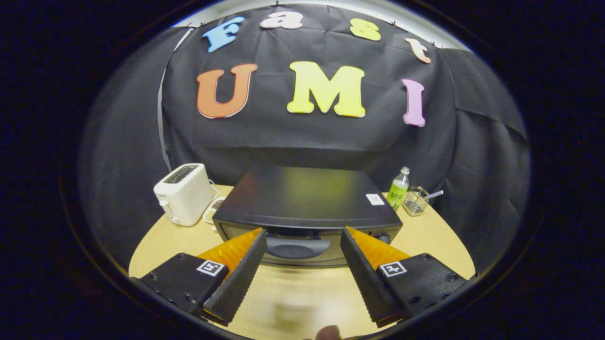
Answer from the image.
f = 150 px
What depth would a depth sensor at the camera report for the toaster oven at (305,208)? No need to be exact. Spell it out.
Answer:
Twenty-four centimetres
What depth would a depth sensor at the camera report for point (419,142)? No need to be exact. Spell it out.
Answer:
Sixty-eight centimetres
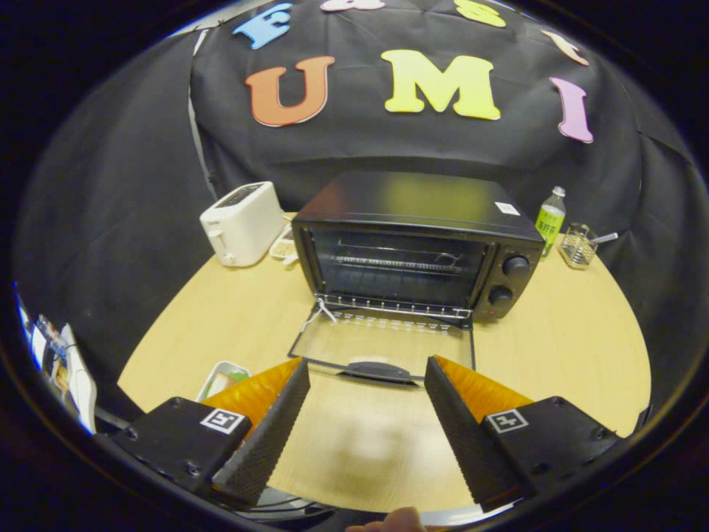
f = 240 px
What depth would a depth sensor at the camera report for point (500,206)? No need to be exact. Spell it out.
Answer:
Twenty-nine centimetres
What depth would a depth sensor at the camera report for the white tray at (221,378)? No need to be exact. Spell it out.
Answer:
Twenty-seven centimetres
